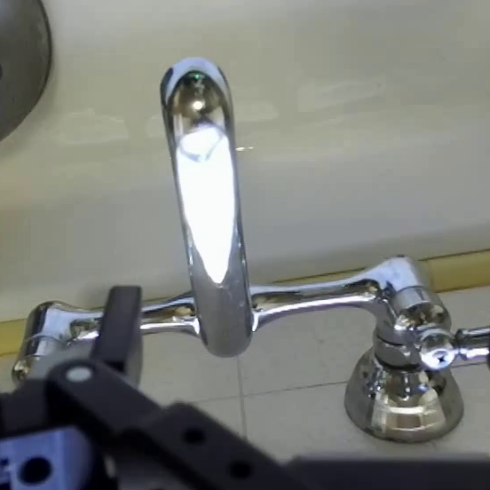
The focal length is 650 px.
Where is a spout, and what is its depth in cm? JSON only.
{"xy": [193, 87], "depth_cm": 25.3}
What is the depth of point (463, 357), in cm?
31.6
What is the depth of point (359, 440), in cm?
39.6
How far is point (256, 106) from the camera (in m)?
0.626
